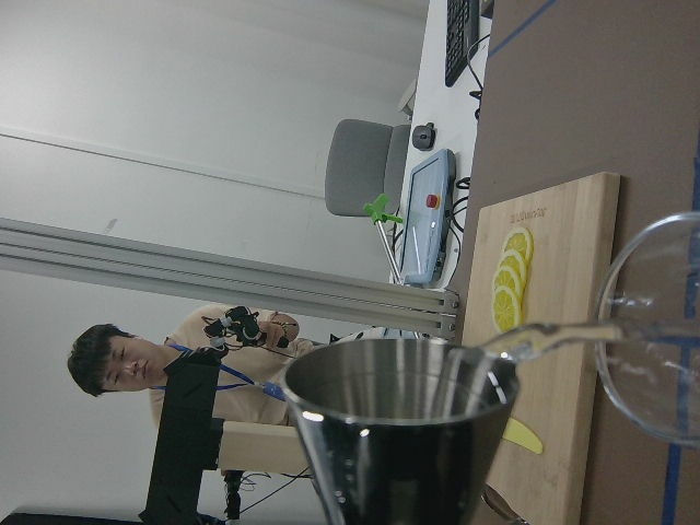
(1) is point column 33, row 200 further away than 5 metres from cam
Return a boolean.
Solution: False
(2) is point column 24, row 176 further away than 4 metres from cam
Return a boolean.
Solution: False
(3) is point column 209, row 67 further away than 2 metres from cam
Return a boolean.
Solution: True
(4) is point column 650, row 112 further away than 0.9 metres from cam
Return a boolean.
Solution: False
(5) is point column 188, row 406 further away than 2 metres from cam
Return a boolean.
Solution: False
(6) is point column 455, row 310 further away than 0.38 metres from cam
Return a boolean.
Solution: True
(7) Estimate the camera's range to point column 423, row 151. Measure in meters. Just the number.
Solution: 1.33
